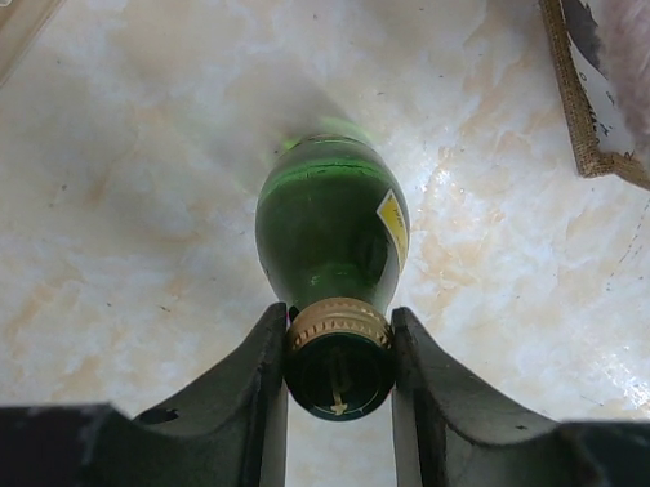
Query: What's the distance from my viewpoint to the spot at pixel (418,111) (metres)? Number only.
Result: 0.277
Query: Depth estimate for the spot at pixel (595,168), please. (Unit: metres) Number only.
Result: 0.283
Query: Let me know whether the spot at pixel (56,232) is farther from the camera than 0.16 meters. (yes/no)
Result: Yes.
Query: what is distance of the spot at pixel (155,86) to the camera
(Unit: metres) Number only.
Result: 0.273
